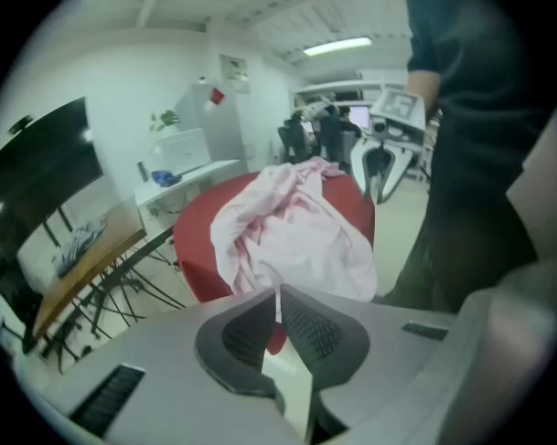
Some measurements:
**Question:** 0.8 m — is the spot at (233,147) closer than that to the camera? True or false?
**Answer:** false

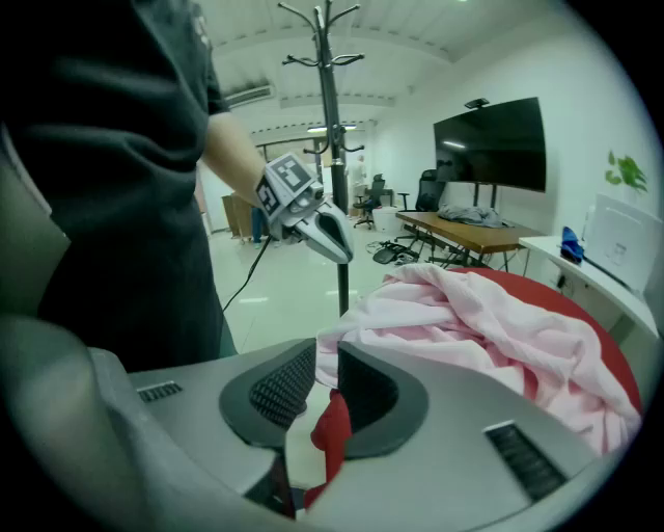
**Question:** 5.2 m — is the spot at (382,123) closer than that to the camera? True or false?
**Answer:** true

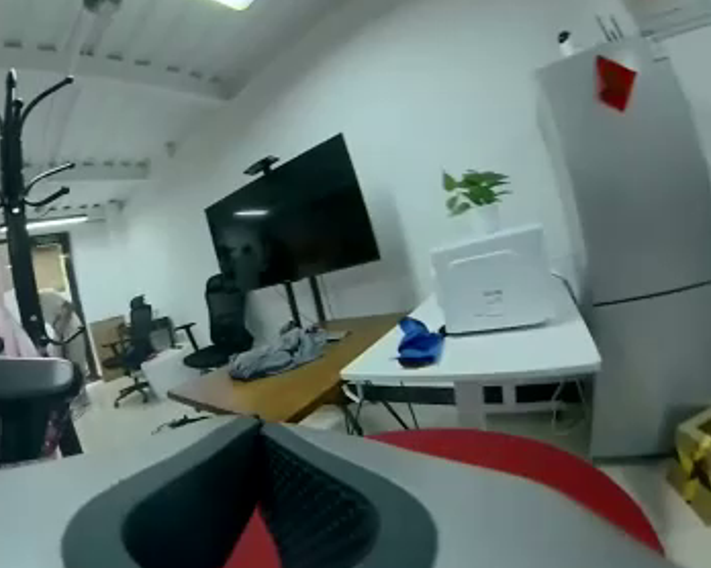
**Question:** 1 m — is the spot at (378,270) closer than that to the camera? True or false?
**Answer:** false

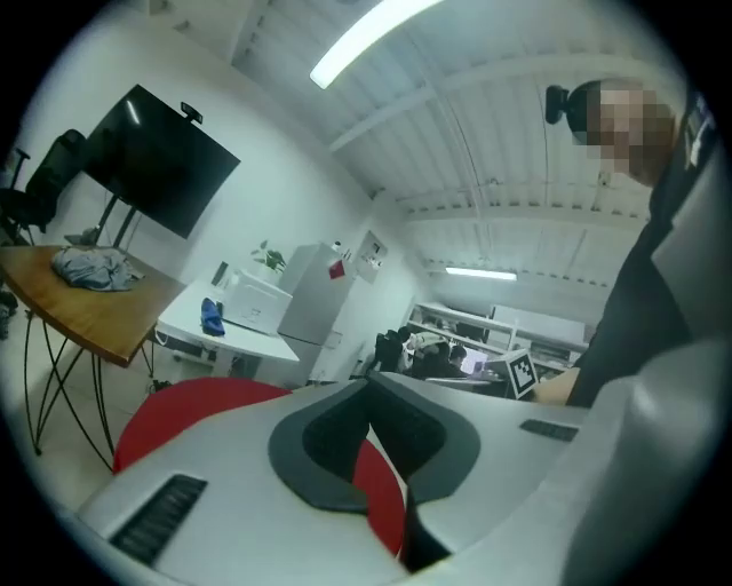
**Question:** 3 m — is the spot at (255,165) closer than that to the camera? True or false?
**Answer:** true

